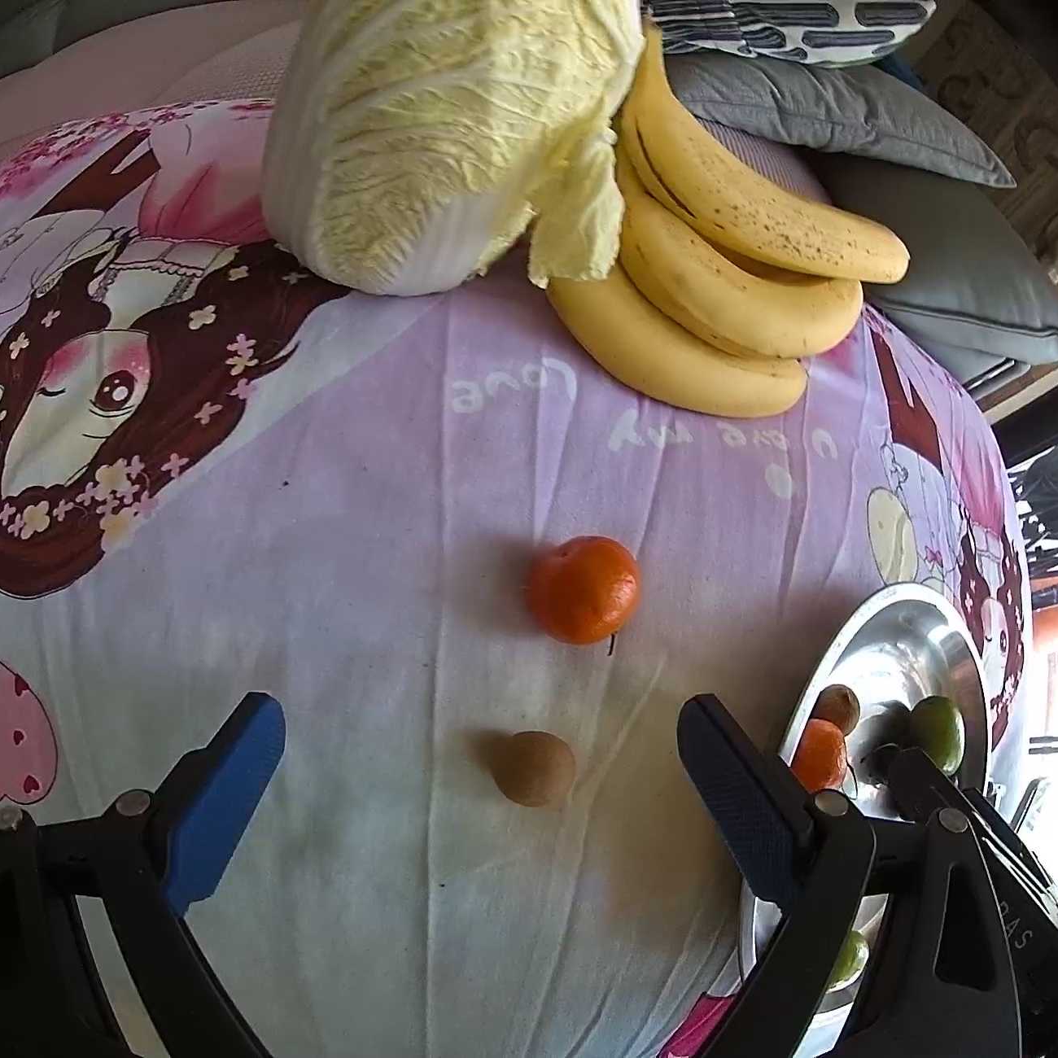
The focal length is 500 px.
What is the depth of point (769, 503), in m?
0.20
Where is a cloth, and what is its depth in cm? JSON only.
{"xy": [138, 472], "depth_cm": 15.3}
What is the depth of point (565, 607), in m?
0.15
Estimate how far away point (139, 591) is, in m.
0.14
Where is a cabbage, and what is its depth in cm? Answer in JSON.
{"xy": [400, 159], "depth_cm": 10.4}
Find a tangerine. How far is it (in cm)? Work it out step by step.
Pixel: (582, 589)
Edges: (534, 618), (635, 562)
Apparent size = √((635 - 534)² + (618 - 562)²) = 115 px
Actual size ≈ 3.6 cm
Distance from the camera = focal length · actual size / apparent size = 500 · 3.6 / 115 = 15.7 cm
